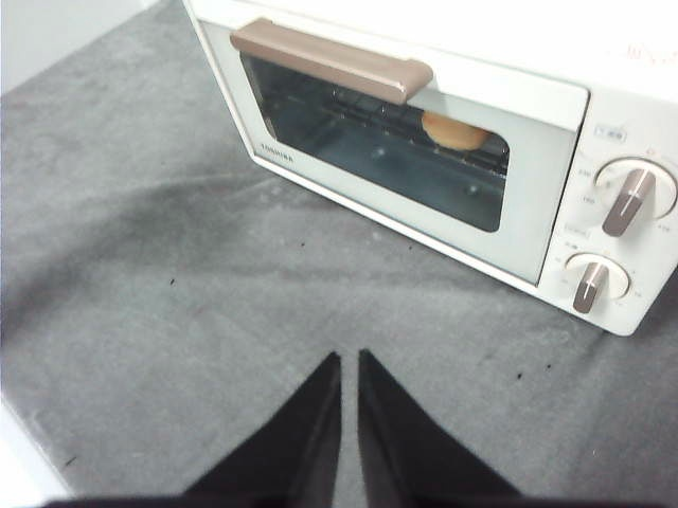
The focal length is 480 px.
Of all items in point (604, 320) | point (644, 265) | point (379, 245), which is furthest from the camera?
point (379, 245)

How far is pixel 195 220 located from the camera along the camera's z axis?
0.49m

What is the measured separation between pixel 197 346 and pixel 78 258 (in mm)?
184

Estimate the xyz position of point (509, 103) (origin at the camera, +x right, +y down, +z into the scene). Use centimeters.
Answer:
(8.1, -7.5, 23.9)

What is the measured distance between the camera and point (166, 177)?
1.779 feet

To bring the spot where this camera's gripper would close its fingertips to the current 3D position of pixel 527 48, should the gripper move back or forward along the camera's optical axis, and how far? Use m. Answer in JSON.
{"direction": "forward", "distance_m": 0.100}

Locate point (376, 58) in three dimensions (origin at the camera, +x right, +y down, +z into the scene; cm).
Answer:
(1.6, -10.8, 26.6)

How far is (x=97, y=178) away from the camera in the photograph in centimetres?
56.0

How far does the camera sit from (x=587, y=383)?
1.090 ft

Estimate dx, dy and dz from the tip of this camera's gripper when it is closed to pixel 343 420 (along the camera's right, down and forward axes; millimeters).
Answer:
(-4, 92, 221)

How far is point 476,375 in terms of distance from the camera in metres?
0.35

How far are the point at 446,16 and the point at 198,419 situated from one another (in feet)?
1.05

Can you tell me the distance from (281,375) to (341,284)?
0.09 m

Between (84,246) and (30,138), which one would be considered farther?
(30,138)

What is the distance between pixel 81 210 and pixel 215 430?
31.9 cm

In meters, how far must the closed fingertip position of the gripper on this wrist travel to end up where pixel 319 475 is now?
0.04

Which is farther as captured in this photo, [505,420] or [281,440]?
[505,420]

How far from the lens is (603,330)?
353 mm

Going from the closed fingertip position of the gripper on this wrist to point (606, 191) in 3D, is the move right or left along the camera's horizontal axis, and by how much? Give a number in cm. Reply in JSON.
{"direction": "right", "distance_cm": 12.6}

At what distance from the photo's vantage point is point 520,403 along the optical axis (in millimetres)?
331

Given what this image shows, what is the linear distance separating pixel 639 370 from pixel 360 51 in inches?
11.12

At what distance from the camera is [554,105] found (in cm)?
22.3

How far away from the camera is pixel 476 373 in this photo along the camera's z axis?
1.147 feet

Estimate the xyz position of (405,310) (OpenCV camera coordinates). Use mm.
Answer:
(47, 48, 390)

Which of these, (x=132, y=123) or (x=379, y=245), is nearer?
(x=379, y=245)

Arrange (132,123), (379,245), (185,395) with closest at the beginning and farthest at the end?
(185,395) < (379,245) < (132,123)

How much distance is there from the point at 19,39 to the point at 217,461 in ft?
2.33
